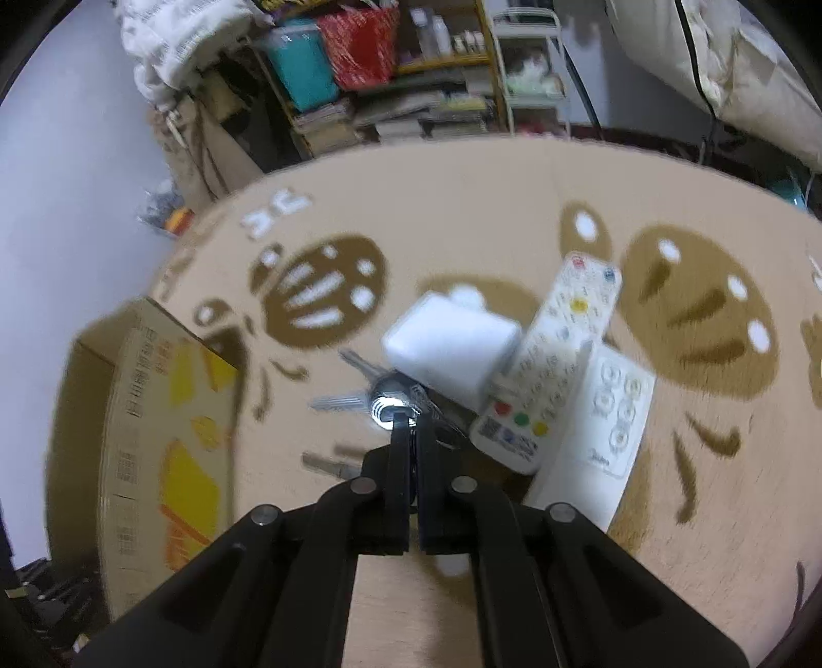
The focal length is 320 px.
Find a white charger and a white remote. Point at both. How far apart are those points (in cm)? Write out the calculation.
White charger: at (452, 346), depth ~ 16.3 cm
White remote: at (518, 427), depth ~ 15.1 cm
Offset across the image ~ 5.3 cm
Depth offset = 16.3 - 15.1 = 1.2 cm
Straight-line distance = sqrt(offset across the image**2 + depth offset**2) = sqrt(5.3**2 + 1.2**2) = 5.4 cm
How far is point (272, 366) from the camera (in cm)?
22.7
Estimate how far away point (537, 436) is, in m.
0.146
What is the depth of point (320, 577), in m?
0.045
